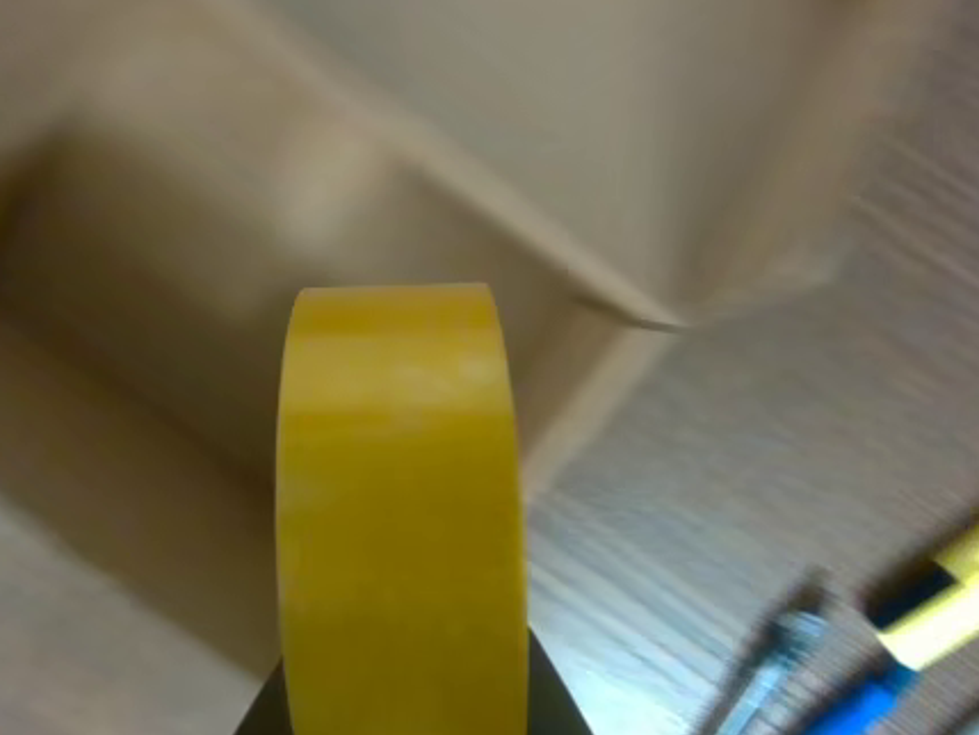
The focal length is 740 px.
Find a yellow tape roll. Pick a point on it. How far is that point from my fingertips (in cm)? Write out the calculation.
Where the fingertips would meet: at (414, 657), depth ~ 9.5 cm
Yellow tape roll: at (400, 517), depth ~ 6.7 cm
Forward = object depth - fingertip depth = 6.7 - 9.5 = -2.8 cm
Right of the fingertips ~ -0.1 cm
Down from the fingertips ~ -2.3 cm
Straight-line distance = sqrt(forward**2 + right**2 + down**2) = sqrt((-2.8)**2 + (-0.1)**2 + (-2.3)**2) = 3.6 cm
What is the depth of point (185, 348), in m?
0.28
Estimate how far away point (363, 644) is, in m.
0.07
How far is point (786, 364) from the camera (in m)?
0.27
